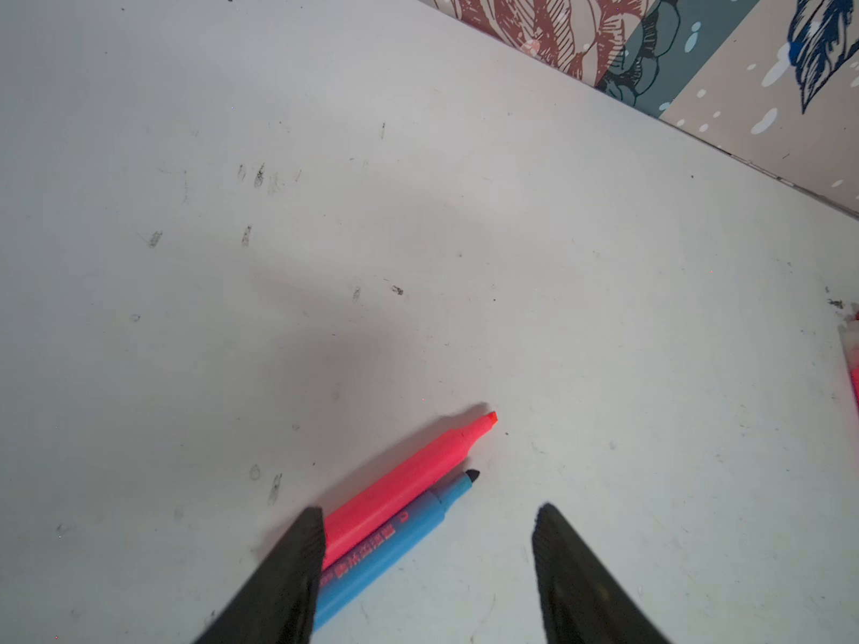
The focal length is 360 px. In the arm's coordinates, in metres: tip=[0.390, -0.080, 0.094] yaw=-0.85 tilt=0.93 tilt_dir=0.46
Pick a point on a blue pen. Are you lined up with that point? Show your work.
Blue pen: at (384, 546)
Where the gripper would land if it went straight down: (369, 509)
Error right in the picture ≈ 0.008 m
Error up in the picture ≈ -0.014 m
Picture right, in the arm's axes = (cos(yaw), sin(yaw)) = (cos(-0.85), sin(-0.85)) = (0.660, -0.751)
Picture up, in the arm's axes = (-sin(yaw), cos(yaw)) = (0.751, 0.660)
Move = error right · picture right + error up · picture up = 0.008 · (0.660, -0.751) + (-0.014) · (0.751, 0.660) = (-0.005, -0.015) m
Target = tip + move = (0.390, -0.080) + (-0.005, -0.015) = (0.385, -0.095) m
Distance to move = √((-0.005)² + (-0.015)²) = 0.016 m
Lined up (within 0.02 m)? 0.016 < 0.02, so yes
